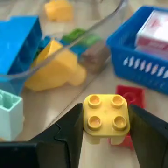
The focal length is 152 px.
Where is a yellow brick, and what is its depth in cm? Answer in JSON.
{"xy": [106, 114], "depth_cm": 10.3}
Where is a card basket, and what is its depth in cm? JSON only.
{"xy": [162, 70], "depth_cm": 16.7}
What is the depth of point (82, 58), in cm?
21.2
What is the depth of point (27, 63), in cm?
17.9
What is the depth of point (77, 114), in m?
0.09
